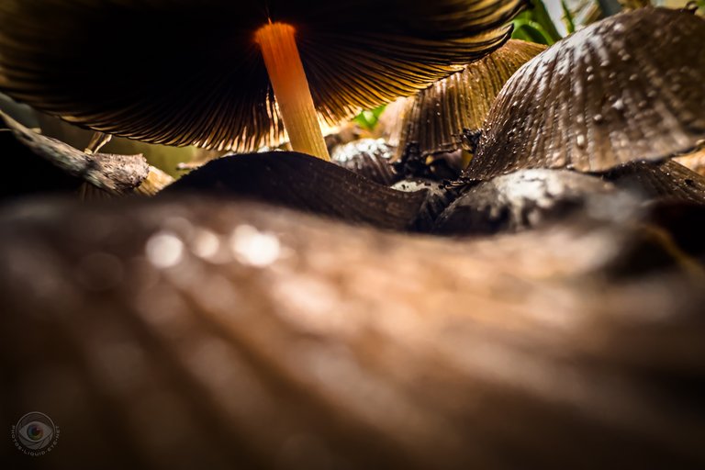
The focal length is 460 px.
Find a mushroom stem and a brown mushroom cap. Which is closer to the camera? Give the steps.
Mushroom stem: pixel (292, 89), depth ≈ 6.7 cm
Brown mushroom cap: pixel (459, 102), depth ≈ 9.2 cm
Compare the depths: 6.7 < 9.2
Closer: mushroom stem
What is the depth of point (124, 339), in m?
0.02
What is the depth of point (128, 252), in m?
0.02
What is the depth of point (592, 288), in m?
0.02
